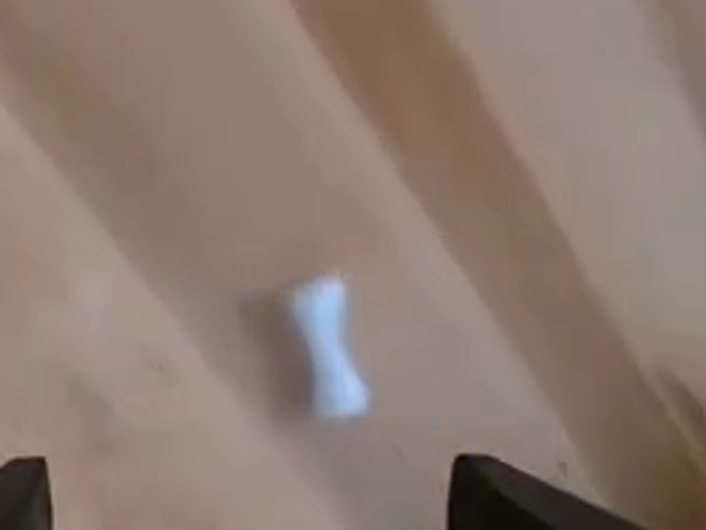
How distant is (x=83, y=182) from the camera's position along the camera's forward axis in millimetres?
141

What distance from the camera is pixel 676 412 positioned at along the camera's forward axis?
17.9cm

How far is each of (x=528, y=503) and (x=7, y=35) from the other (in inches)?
3.84

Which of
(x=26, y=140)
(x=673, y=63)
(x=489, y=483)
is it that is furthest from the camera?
(x=673, y=63)

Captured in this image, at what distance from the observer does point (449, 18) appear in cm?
14.8

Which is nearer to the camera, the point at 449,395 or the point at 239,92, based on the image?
the point at 239,92

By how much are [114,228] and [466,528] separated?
7.4cm

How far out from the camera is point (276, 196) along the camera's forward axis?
14.9 cm

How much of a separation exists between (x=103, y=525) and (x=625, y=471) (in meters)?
0.097

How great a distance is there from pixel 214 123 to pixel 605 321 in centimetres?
7.7

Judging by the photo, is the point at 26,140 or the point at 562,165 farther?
the point at 562,165

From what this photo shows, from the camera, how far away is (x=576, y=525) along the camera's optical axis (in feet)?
0.285

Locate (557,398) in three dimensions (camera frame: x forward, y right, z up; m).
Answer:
(0.172, 0.035, -0.024)

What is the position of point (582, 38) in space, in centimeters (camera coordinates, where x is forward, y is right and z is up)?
(15.4, 3.4, 3.5)

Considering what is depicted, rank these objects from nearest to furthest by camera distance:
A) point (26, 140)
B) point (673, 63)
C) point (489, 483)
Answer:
point (489, 483)
point (26, 140)
point (673, 63)

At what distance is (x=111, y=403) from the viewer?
0.152 m

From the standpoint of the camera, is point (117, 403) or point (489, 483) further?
point (117, 403)

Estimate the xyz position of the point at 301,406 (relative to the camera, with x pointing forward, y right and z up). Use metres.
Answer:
(0.161, -0.009, -0.025)

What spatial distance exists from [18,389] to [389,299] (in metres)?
0.065

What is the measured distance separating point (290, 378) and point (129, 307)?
0.031 m

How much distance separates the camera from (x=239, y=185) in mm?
147

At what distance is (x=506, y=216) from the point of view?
16.0 centimetres

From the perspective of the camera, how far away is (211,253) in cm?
14.9
